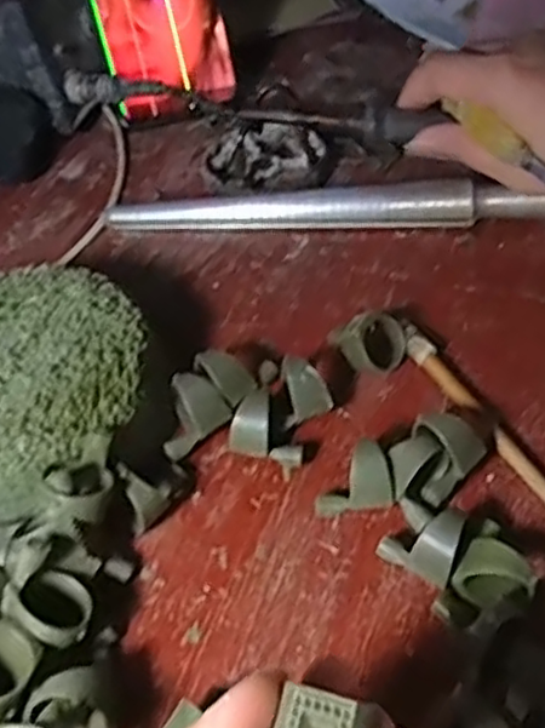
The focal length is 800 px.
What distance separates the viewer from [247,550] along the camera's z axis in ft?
0.975

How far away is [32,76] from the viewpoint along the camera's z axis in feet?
1.447

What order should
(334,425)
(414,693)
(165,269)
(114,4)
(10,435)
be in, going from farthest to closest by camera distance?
(114,4) > (165,269) > (334,425) > (10,435) > (414,693)

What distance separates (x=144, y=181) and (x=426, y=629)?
11.49 inches

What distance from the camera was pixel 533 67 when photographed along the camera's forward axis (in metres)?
0.331

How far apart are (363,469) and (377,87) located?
29.6 centimetres

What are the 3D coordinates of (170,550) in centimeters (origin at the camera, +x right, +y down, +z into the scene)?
(-3.7, 6.8, 30.1)

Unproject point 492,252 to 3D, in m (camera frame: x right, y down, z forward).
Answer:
(0.108, -0.055, 0.382)

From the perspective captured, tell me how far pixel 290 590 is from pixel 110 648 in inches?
2.43

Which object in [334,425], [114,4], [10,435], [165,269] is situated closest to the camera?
[10,435]

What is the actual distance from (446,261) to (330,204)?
0.064 m

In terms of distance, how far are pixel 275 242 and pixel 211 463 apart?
0.431ft

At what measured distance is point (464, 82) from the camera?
1.160ft

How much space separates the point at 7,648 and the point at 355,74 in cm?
38.9

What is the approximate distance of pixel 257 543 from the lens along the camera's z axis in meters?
0.298

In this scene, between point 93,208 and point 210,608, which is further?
point 93,208

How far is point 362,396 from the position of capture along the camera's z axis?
338mm

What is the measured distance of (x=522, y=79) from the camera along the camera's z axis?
333 millimetres

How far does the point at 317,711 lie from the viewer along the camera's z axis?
0.174m

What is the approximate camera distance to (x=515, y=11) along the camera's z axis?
1.540 ft

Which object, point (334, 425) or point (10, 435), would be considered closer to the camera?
point (10, 435)

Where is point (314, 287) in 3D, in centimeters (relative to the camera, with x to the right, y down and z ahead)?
(2.0, -3.7, 38.2)

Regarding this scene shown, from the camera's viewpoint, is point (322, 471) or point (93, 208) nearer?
point (322, 471)
